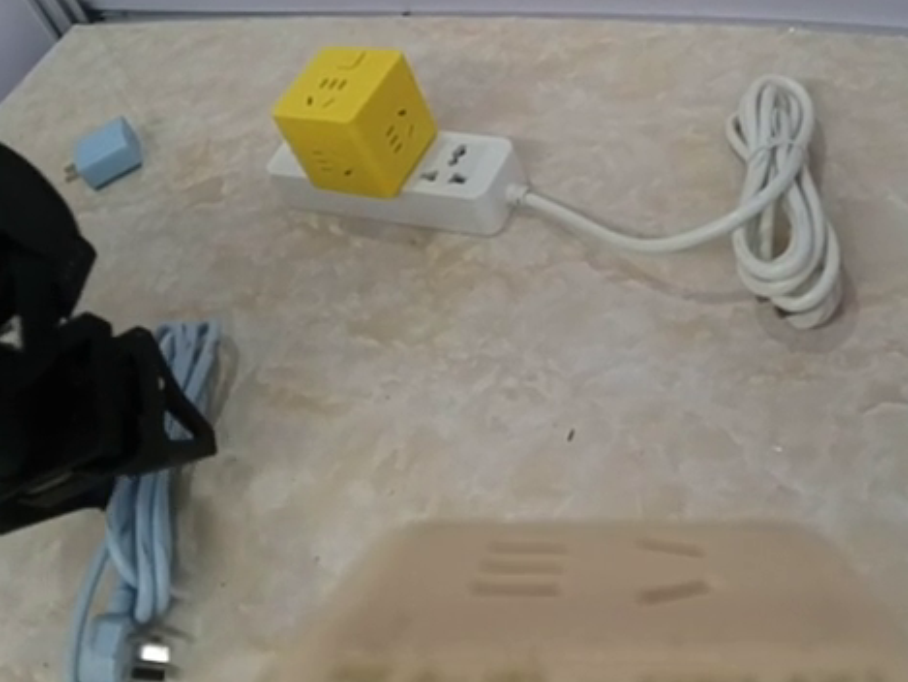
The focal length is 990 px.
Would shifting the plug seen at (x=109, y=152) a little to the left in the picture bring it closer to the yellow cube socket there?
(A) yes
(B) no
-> B
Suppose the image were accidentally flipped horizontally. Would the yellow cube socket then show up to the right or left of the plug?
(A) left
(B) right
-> A
